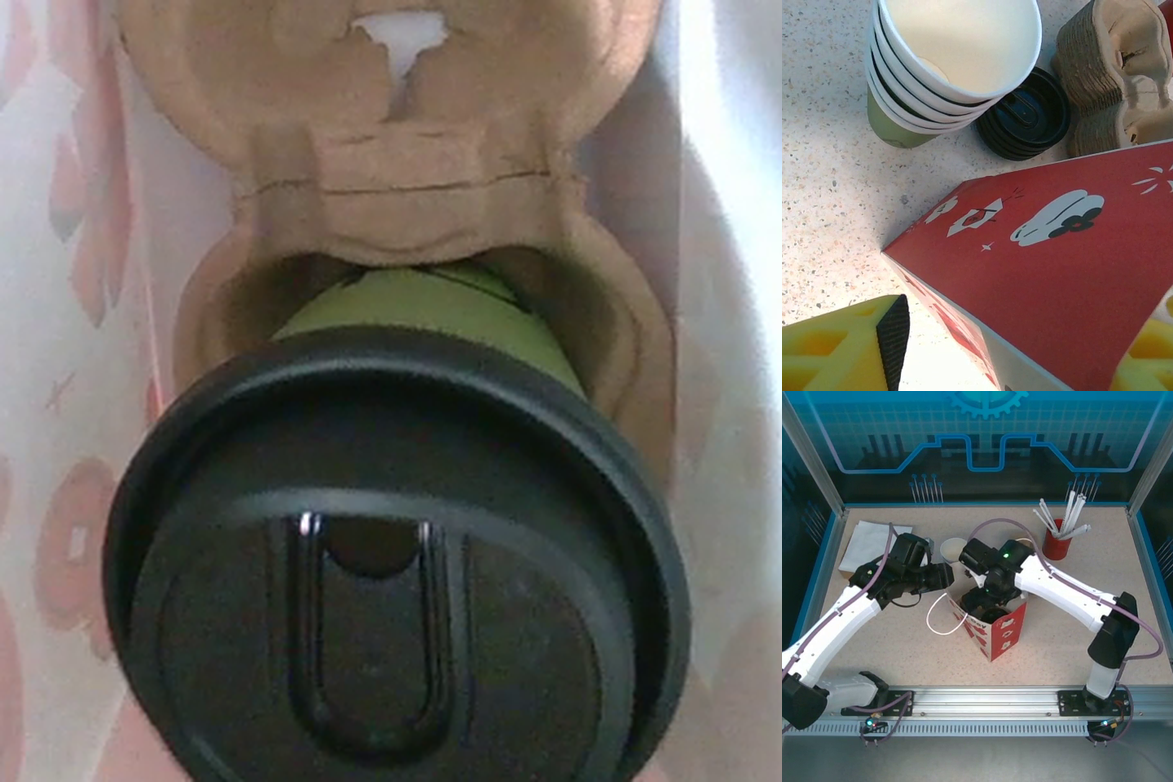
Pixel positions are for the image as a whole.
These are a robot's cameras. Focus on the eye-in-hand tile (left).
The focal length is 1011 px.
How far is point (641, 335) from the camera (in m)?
0.201
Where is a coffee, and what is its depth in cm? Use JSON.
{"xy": [397, 605], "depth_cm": 13.7}
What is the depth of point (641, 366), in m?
0.204
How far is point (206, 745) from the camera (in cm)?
14.9
